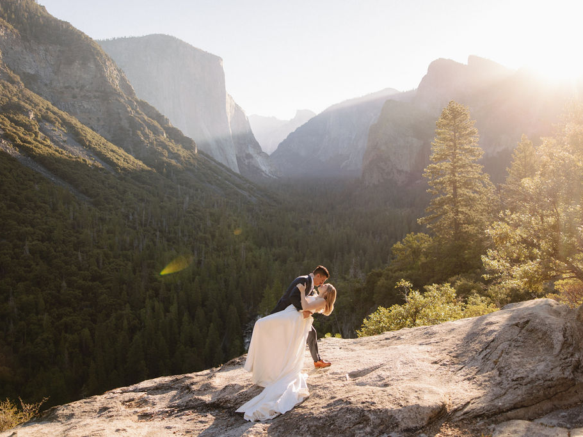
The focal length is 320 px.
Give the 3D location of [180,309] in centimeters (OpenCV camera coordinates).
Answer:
(-2062, 1700, 5990)

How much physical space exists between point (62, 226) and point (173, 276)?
2784 cm

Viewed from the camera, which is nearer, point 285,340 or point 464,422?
point 464,422

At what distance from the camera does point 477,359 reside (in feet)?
19.1

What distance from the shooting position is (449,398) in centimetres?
501

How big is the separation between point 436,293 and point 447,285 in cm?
186

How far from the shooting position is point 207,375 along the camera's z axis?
30.9 feet

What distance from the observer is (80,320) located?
168 ft

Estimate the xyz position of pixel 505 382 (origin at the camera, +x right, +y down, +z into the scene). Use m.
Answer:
(3.34, 2.56, 5.03)

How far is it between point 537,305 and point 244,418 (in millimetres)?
6519

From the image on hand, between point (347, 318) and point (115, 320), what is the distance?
3751cm

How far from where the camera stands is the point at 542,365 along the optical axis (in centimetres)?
504

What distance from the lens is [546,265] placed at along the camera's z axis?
1085 cm

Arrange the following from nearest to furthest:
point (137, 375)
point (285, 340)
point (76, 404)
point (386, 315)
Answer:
point (285, 340) < point (76, 404) < point (386, 315) < point (137, 375)

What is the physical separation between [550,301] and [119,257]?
78.5m

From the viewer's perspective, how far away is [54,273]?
59.5m

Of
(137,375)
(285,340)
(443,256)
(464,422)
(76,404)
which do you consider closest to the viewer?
(464,422)

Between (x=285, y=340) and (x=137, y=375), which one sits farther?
(x=137, y=375)

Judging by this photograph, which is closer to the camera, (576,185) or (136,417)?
(136,417)

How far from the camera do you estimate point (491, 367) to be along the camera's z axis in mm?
5440

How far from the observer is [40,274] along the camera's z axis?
5790 centimetres

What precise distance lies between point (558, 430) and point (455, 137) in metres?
26.7

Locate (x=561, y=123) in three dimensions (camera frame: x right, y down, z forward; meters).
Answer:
(9.86, -3.45, 11.74)
